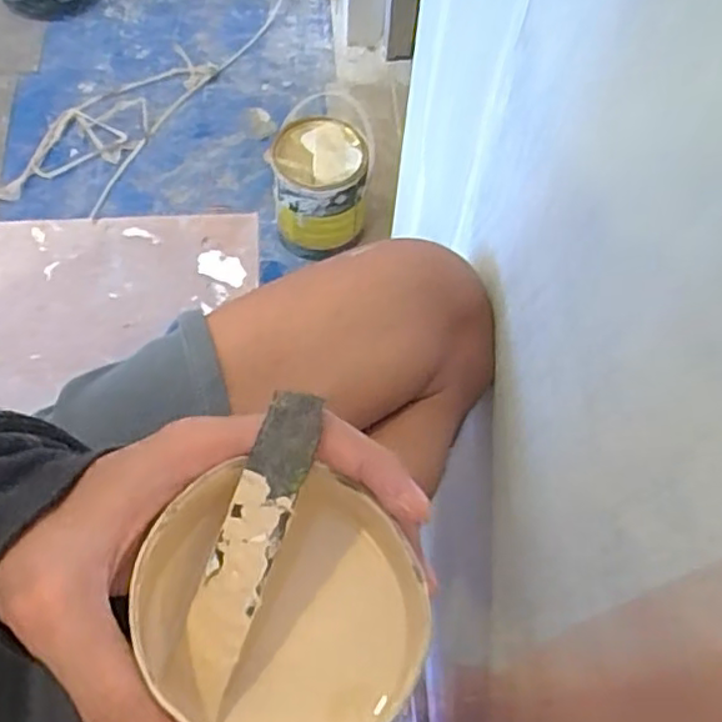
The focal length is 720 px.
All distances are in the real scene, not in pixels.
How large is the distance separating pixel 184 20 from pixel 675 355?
1.57 m

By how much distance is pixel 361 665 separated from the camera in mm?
228

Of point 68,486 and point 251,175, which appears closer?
point 68,486

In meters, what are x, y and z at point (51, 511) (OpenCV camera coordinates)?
(-0.098, 0.047, 0.227)

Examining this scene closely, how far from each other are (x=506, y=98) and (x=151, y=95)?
1.18m

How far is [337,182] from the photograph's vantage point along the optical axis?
1118 millimetres

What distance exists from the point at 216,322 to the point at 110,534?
0.739ft

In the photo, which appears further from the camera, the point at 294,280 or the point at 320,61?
the point at 320,61

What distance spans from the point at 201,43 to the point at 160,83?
0.15 metres

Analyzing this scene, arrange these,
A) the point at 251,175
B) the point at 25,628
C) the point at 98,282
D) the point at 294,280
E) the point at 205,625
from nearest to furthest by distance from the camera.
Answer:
the point at 25,628 < the point at 205,625 < the point at 294,280 < the point at 98,282 < the point at 251,175

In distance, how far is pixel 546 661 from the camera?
419 millimetres

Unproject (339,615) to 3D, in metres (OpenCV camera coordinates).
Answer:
(-0.008, 0.081, 0.241)

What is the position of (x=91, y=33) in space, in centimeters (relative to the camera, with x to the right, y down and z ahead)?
(-57.5, -69.9, 144.2)

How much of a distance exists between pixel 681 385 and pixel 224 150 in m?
1.25

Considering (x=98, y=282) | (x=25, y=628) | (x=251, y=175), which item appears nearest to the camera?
(x=25, y=628)

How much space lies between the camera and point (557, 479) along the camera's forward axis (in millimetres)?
382

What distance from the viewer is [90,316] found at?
560 mm

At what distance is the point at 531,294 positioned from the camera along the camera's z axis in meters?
0.40

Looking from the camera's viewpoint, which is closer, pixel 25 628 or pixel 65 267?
pixel 25 628

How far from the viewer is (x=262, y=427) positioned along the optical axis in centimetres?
23.2

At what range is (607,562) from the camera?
323mm

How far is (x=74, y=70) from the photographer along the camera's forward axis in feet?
4.60

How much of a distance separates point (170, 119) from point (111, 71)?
0.620 ft
